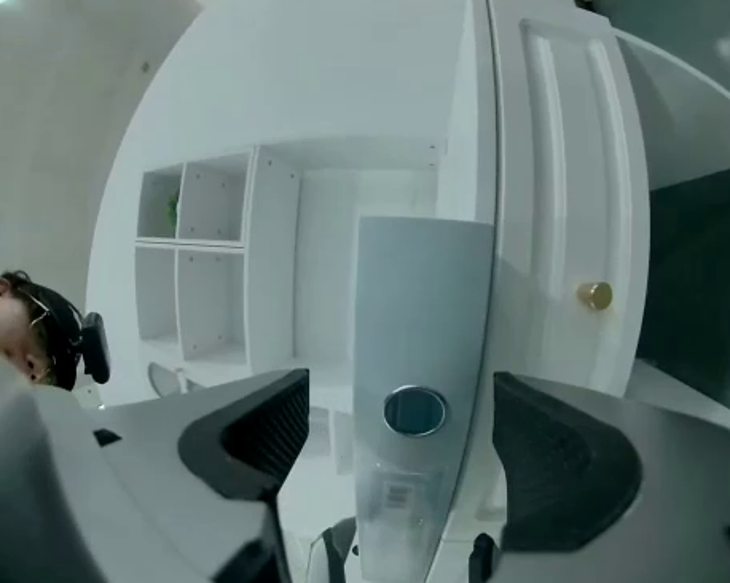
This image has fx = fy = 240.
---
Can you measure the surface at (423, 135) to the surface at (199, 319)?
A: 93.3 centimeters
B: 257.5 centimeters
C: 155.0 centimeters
A
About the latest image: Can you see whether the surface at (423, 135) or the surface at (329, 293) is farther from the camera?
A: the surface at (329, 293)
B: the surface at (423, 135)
A
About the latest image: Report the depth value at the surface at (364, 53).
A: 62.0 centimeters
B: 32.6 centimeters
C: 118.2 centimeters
A
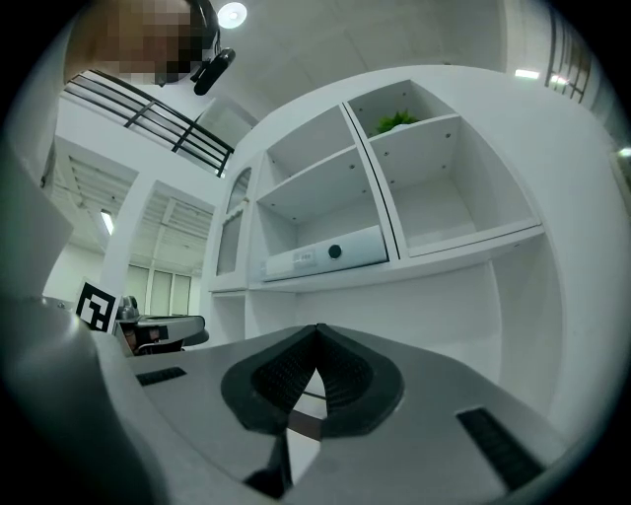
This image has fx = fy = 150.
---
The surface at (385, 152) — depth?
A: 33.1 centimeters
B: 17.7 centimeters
A
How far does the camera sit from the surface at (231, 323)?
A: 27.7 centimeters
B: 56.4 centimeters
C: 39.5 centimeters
B
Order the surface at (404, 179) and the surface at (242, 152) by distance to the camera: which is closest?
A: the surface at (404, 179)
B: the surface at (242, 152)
A
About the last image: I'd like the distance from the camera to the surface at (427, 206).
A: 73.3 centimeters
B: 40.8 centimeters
B
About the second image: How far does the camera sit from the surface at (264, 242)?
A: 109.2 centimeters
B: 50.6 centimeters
B
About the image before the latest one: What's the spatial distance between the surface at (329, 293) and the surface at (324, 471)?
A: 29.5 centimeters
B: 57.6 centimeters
B
